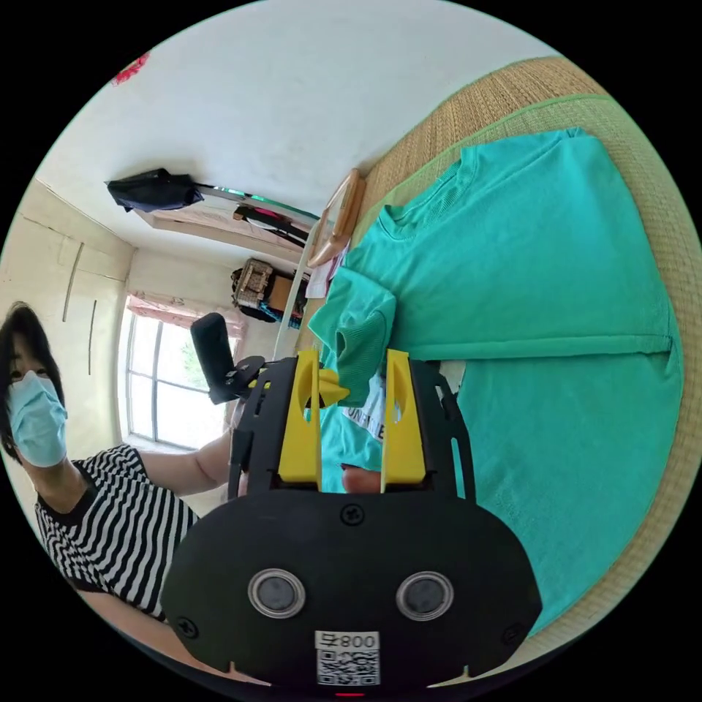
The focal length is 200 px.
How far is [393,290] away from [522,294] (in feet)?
0.713

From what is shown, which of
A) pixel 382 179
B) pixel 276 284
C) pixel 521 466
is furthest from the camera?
pixel 276 284

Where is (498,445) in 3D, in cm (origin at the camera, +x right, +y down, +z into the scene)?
(12.9, 8.1, 14.4)

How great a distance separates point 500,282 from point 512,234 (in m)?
0.060

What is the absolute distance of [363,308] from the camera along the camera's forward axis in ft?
1.358

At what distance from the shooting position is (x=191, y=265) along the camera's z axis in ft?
7.486

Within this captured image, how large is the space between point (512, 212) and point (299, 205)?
1211 mm

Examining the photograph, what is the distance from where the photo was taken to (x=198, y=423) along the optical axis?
9.589 ft

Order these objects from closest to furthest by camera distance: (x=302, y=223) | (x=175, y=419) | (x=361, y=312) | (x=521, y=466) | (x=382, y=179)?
(x=521, y=466)
(x=361, y=312)
(x=382, y=179)
(x=302, y=223)
(x=175, y=419)

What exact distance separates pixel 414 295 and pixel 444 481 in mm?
275

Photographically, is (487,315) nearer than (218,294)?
Yes

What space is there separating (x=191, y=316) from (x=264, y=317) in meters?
1.196

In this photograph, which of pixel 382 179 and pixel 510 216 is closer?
pixel 510 216

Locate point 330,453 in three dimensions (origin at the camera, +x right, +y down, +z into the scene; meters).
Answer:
(-0.049, 0.213, 0.410)

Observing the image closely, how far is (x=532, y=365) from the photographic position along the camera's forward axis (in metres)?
0.133

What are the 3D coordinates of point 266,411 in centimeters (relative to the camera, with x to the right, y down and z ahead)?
(-3.5, 2.3, 7.7)

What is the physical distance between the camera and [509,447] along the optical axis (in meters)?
0.134

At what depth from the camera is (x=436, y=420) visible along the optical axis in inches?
2.98

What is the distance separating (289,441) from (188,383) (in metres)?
3.896

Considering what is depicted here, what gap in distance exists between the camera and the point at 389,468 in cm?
6.1

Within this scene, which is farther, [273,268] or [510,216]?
[273,268]

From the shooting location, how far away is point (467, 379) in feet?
0.638

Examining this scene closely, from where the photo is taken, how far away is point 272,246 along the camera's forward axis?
73.08 inches
